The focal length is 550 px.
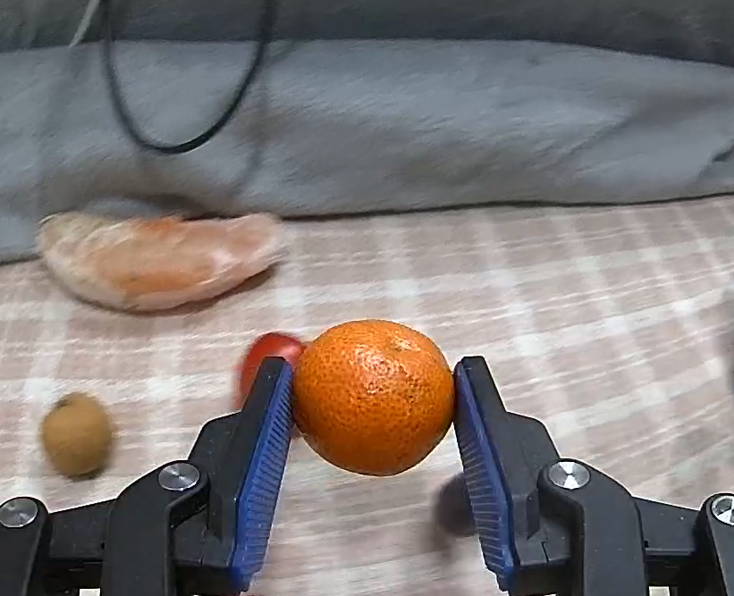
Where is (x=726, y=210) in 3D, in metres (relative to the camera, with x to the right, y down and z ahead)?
(0.247, -0.053, 0.318)

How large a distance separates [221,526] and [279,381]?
0.042 metres

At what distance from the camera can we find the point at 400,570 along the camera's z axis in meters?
0.161

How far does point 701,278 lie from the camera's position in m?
0.270

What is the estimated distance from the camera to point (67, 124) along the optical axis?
0.201 meters

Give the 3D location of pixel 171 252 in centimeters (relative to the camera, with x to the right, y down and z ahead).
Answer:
(-7.5, -1.6, 20.1)

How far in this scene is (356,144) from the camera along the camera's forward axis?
0.235 metres

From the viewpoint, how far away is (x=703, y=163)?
0.993ft

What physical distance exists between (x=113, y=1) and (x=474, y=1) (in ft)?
0.583

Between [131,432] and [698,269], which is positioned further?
[698,269]

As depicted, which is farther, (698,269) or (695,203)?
(695,203)

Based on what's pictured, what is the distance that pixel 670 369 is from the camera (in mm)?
226

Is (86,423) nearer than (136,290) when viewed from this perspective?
Yes

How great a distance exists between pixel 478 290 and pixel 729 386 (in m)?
0.135

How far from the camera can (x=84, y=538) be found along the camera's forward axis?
71 mm

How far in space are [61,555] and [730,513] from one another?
0.100 m

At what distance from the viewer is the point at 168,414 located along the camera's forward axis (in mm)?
183
